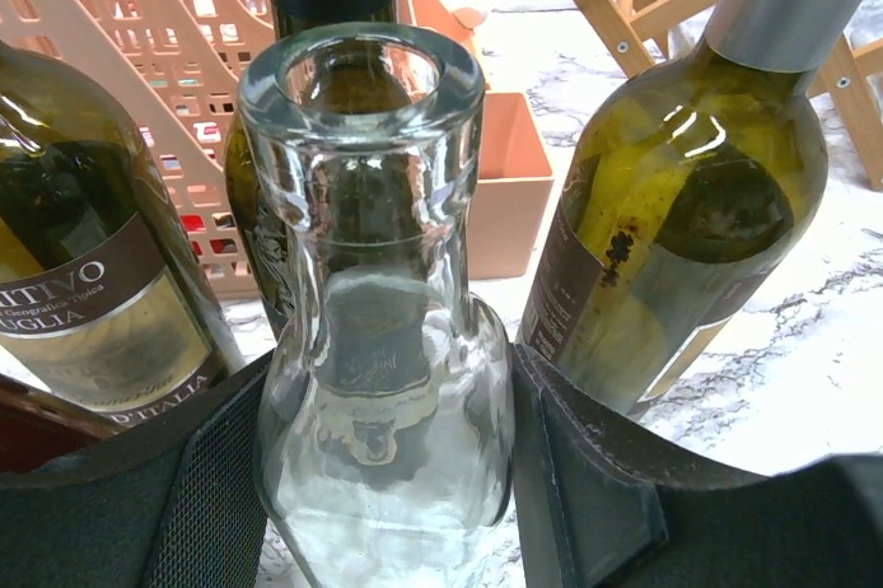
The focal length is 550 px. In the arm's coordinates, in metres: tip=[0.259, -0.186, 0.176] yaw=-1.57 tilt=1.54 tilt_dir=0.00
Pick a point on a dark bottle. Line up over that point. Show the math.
Dark bottle: pixel (314, 1)
Spot straight below the gripper: (390, 526)
Offset right in the image ~ -0.019 m
Offset up in the image ~ 0.041 m
Image right, in the arm's axes = (cos(yaw), sin(yaw)) = (cos(-1.57), sin(-1.57)) = (0.001, -1.000)
Image up, in the arm's axes = (-sin(yaw), cos(yaw)) = (1.000, 0.001)
Move = offset right * image right + offset up * image up = -0.019 * (0.001, -1.000) + 0.041 * (1.000, 0.001) = (0.041, 0.019) m
Target = tip + move = (0.259, -0.186) + (0.041, 0.019) = (0.300, -0.167) m
Distance to move = sqrt(0.041**2 + 0.019**2) = 0.045 m
Lined up before the move (within 0.02 m)? 0.045 >= 0.02, so no
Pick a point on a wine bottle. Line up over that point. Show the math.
Wine bottle: pixel (29, 215)
Spot straight below the gripper: (390, 526)
Offset right in the image ~ -0.099 m
Offset up in the image ~ 0.029 m
Image right, in the arm's axes = (cos(yaw), sin(yaw)) = (cos(-1.57), sin(-1.57)) = (0.001, -1.000)
Image up, in the arm's axes = (-sin(yaw), cos(yaw)) = (1.000, 0.001)
Move = offset right * image right + offset up * image up = -0.099 * (0.001, -1.000) + 0.029 * (1.000, 0.001) = (0.029, 0.099) m
Target = tip + move = (0.259, -0.186) + (0.029, 0.099) = (0.288, -0.087) m
Distance to move = sqrt(0.029**2 + 0.099**2) = 0.103 m
Lined up before the move (within 0.02 m)? 0.103 >= 0.02, so no
